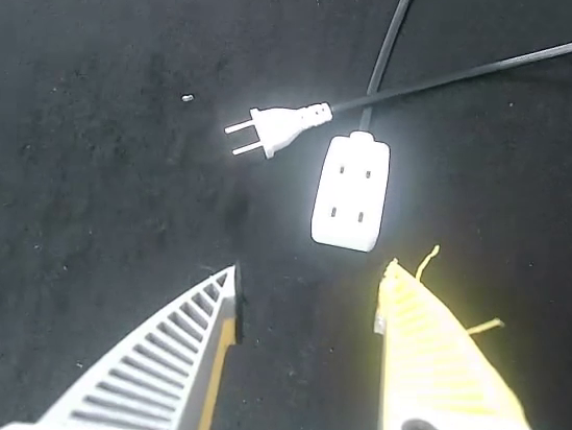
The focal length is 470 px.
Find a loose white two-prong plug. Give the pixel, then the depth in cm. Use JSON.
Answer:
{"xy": [273, 133], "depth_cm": 22.9}

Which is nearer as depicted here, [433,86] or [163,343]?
[163,343]

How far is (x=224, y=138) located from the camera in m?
0.244

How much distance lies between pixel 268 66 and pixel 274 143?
5.4cm

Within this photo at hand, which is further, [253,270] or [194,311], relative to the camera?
[253,270]

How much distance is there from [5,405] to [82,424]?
168 millimetres

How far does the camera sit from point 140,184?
0.782 feet

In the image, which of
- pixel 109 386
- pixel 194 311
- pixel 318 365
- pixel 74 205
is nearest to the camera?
pixel 109 386

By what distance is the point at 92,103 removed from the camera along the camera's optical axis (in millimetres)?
256

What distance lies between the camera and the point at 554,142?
9.22 inches

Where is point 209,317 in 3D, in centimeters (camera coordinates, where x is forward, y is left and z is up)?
(10.8, 1.7, -2.3)

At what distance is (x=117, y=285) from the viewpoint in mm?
223

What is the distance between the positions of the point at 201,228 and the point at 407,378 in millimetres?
155

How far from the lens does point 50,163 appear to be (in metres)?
0.245

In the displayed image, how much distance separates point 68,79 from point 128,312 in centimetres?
13.5

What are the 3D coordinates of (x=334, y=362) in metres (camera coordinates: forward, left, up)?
(0.207, -0.021, -0.064)

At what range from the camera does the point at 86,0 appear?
0.926ft

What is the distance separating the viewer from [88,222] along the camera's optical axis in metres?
0.234

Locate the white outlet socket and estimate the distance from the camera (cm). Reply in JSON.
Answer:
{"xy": [350, 191], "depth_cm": 20.8}
